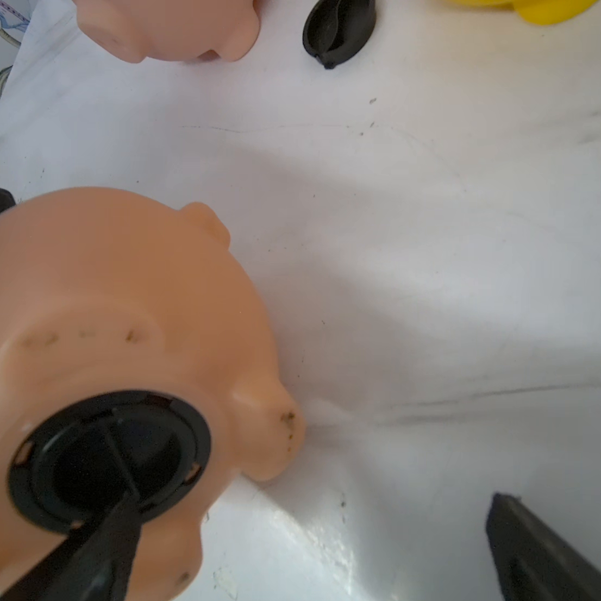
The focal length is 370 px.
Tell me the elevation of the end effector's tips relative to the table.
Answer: 3.3 cm
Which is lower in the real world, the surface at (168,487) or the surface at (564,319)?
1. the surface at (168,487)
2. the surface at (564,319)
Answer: 2
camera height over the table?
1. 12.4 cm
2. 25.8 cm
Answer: 1
